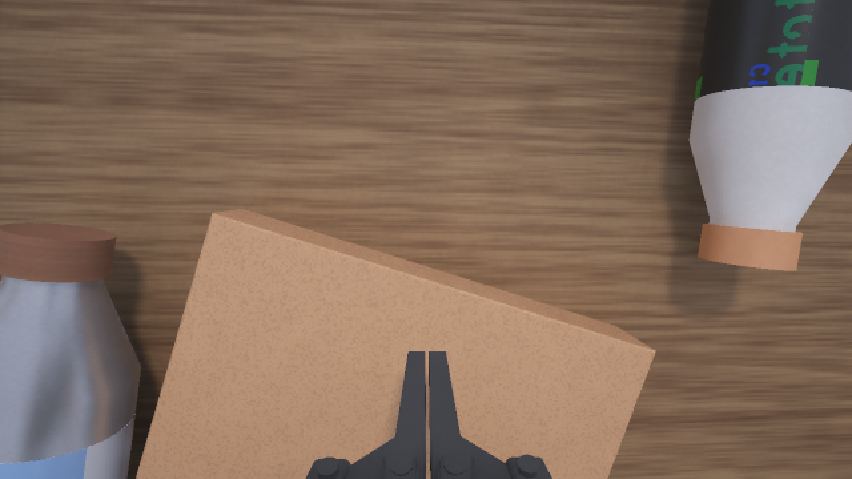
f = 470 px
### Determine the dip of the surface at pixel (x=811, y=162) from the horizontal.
Approximately 20°.

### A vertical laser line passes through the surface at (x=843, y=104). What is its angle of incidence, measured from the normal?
Approximately 15°.

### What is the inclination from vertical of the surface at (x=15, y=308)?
Approximately 65°.

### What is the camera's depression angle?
Approximately 83°.

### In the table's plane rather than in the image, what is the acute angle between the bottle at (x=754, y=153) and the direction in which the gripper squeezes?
Approximately 84°.

